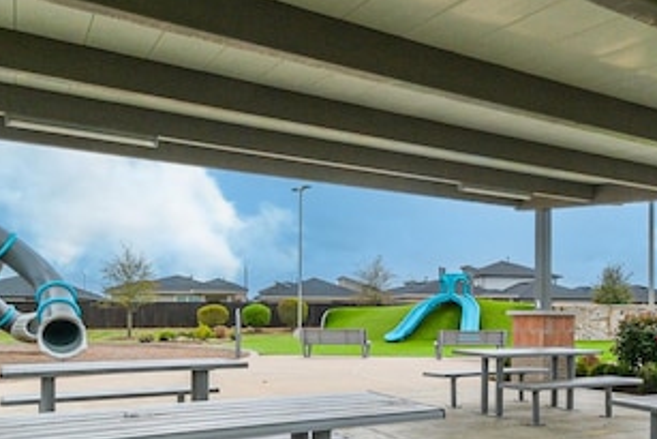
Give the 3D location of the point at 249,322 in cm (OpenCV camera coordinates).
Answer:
(-391, 534, 3103)

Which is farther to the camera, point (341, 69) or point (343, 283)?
point (343, 283)

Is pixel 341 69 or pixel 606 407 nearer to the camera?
pixel 341 69

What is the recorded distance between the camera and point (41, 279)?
54.2 ft

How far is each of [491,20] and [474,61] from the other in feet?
2.12

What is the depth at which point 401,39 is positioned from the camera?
412cm

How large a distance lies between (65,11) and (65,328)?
1393 cm

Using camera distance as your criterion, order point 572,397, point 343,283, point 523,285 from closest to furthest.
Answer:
point 572,397, point 523,285, point 343,283

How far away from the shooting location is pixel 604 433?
19.6 ft

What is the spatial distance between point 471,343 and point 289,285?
136 feet

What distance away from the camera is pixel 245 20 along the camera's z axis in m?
3.57

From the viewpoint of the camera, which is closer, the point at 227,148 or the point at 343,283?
the point at 227,148

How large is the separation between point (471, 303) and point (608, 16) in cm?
2160

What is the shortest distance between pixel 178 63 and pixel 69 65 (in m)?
0.74

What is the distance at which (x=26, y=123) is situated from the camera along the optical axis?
5.37 meters

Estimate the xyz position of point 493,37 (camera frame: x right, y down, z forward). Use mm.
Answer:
(1081, -1148, 4065)

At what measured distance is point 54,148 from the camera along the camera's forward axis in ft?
22.0

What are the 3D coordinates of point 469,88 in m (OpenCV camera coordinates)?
(1.01, -0.89, 4.37)

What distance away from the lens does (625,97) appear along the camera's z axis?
5.19 m

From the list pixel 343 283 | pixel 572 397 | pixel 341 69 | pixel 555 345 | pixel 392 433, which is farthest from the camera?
pixel 343 283

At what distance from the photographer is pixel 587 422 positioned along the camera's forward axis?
21.6 feet

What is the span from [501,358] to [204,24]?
525cm

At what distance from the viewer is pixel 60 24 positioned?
13.4 feet
